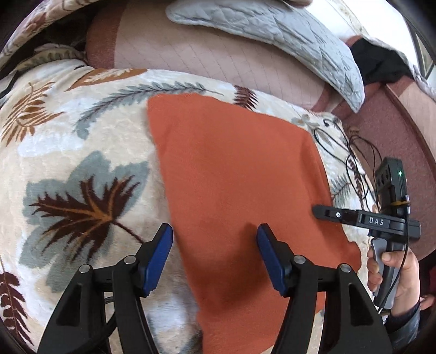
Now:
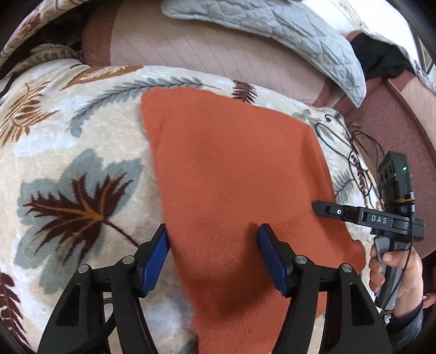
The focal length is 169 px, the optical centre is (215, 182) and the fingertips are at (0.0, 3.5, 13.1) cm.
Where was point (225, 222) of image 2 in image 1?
[226, 222]
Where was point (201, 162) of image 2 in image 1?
[206, 166]
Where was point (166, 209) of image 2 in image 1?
[172, 210]
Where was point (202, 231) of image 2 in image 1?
[205, 231]
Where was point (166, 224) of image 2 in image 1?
[171, 225]
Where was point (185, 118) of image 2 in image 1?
[190, 124]
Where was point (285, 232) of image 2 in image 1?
[284, 233]
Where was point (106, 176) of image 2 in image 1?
[114, 179]
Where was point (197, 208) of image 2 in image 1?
[201, 209]
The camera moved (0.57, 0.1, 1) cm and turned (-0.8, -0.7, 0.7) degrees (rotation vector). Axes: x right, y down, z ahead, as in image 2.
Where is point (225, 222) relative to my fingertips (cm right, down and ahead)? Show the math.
Same point in image 1: (226, 222)
Lens distortion: small
Corrected for the turn = (226, 222) rotated by (0.8, 0.7, -0.7) degrees = (229, 219)
Disparity in x = 229 − 225 = 4 px, too small to triangulate
Depth ≈ 12.7 cm
Right of the camera = (x − centre x) × depth ÷ focal length = (225 − 215) × 12.7 ÷ 169 = 0.8 cm
Down from the camera = (y − centre y) × depth ÷ focal length = (222 − 182) × 12.7 ÷ 169 = 3.0 cm
Offset = (right, down, depth) − fingertips = (0.8, 3.0, 12.7) − (0.0, 3.5, 13.1) = (0.8, -0.5, -0.4) cm
Between the fingers? yes
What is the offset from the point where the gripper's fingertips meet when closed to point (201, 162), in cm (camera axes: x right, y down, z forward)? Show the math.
Same point in image 1: (206, 166)
Lens distortion: small
Corrected for the turn = (206, 166) rotated by (0.8, 0.7, -0.7) degrees = (208, 164)
Disparity in x = 208 − 201 = 7 px, too small to triangulate
Depth ≈ 14.4 cm
Right of the camera = (x − centre x) × depth ÷ focal length = (201 − 215) × 14.4 ÷ 169 = -1.2 cm
Down from the camera = (y − centre y) × depth ÷ focal length = (162 − 182) × 14.4 ÷ 169 = -1.7 cm
Offset = (right, down, depth) − fingertips = (-1.2, -1.7, 14.4) − (0.0, 3.5, 13.1) = (-1.2, -5.2, 1.3) cm
Between the fingers? no
